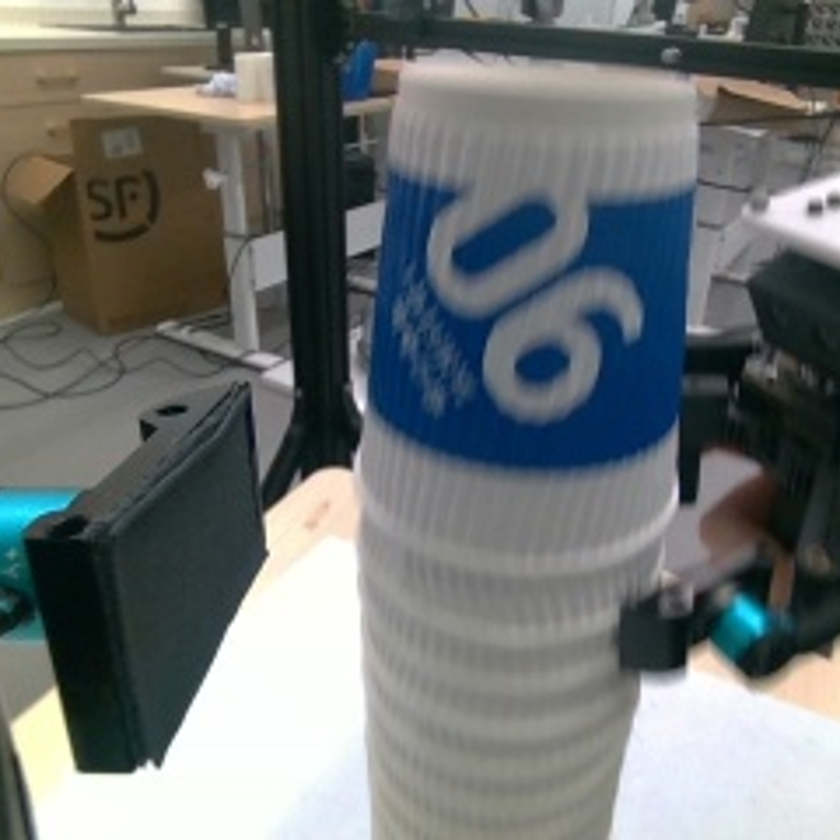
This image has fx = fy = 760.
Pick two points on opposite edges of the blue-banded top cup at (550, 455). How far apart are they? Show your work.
Real size ≈ 6.8 cm
Edges: (359, 444), (673, 462)
Apparent size = √((673 − 359)² + (462 − 444)²) = 315 px
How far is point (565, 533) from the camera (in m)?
0.154
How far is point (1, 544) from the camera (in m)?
0.075
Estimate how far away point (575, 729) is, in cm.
18.1
